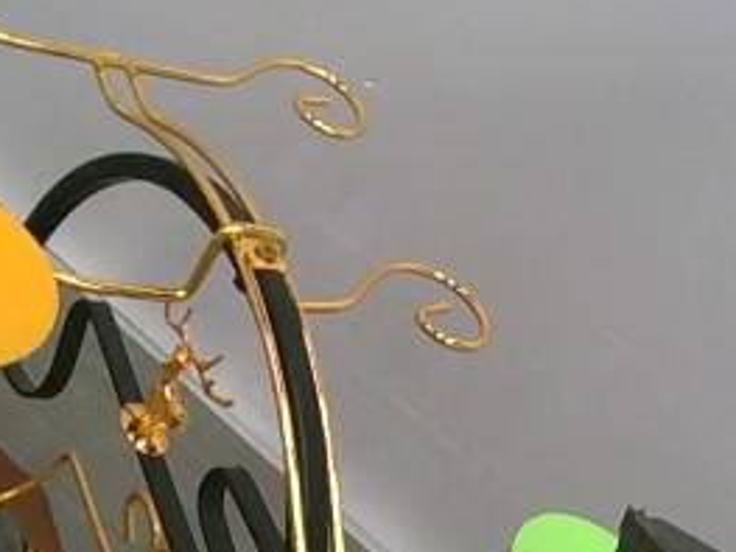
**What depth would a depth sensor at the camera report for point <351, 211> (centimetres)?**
About 66.5 centimeters.

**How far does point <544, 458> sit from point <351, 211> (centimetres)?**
About 19.0 centimeters.

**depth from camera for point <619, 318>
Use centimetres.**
About 62.3 centimeters.

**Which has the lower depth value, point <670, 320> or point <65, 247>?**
Point <670, 320>.

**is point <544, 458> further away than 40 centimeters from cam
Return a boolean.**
True

